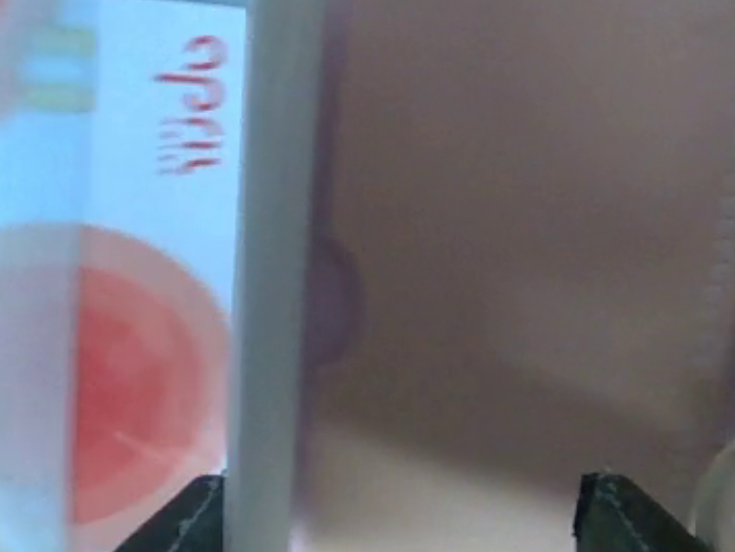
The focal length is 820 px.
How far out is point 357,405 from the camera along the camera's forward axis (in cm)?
12.6

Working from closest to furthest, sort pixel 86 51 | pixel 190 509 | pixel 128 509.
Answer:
pixel 190 509 < pixel 86 51 < pixel 128 509

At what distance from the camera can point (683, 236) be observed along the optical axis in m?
0.107

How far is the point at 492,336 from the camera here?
0.117 m

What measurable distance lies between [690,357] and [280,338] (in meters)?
0.057

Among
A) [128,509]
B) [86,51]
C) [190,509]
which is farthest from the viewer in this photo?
[128,509]

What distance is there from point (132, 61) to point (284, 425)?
0.056 m

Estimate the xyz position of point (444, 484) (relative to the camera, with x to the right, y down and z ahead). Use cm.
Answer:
(1.2, 3.1, 12.6)

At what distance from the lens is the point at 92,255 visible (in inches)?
4.51

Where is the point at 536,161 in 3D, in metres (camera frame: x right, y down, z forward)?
(0.023, -0.016, 0.110)

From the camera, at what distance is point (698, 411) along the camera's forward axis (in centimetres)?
11.1

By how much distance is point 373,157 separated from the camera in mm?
117

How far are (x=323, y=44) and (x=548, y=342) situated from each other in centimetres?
5.3

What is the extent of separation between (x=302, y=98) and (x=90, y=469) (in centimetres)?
6.3

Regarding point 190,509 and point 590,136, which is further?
point 590,136

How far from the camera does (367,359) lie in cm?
12.4

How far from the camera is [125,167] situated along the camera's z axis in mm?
111

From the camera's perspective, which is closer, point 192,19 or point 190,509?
point 190,509

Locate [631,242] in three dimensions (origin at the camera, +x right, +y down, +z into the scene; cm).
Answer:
(3.6, -0.4, 10.8)

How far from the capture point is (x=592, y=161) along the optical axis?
0.108 meters

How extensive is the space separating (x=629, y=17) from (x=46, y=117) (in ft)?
0.254

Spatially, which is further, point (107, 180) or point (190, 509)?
point (107, 180)
